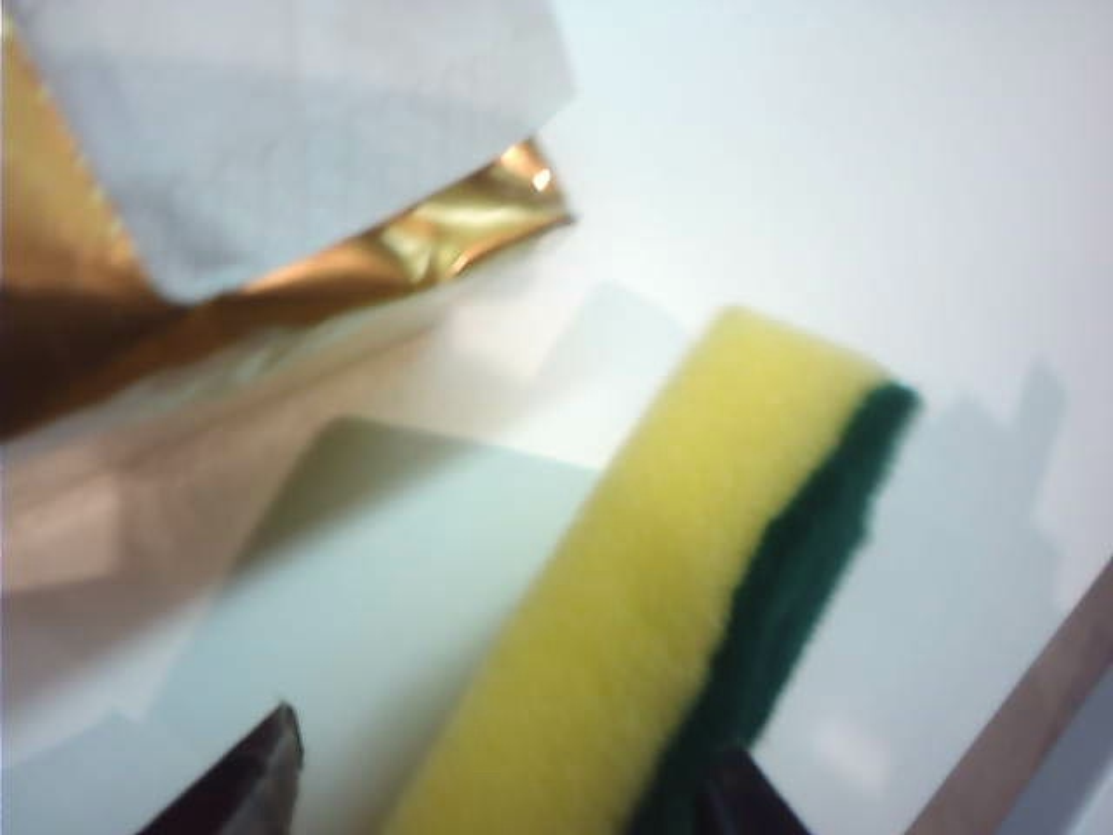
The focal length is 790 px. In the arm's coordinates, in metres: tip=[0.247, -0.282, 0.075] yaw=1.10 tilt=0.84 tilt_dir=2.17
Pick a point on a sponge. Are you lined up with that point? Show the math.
Sponge: at (647, 653)
Going straight down, the gripper lands at: (384, 686)
Offset right in the picture ≈ 0.054 m
Offset up in the picture ≈ 0.005 m
Picture right, in the arm's axes = (cos(yaw), sin(yaw)) = (cos(1.10), sin(1.10)) = (0.454, 0.891)
Picture up, in the arm's axes = (-sin(yaw), cos(yaw)) = (-0.891, 0.454)
Move = offset right × picture right + offset up × picture up = 0.054 × (0.454, 0.891) + 0.005 × (-0.891, 0.454) = (0.020, 0.050) m
Target = tip + move = (0.247, -0.282) + (0.020, 0.050) = (0.267, -0.232) m
Distance to move = √(0.020² + 0.050²) = 0.054 m
Lined up (within 0.02 m)? 0.054 ≥ 0.02, so no
